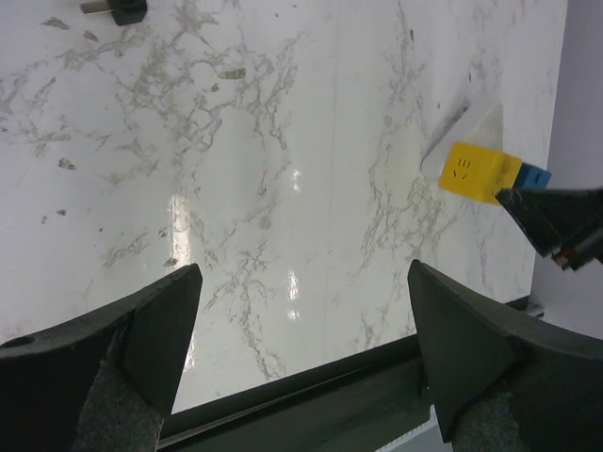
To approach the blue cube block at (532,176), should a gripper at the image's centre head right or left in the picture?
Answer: right
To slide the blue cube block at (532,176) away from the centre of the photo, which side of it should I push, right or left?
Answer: left
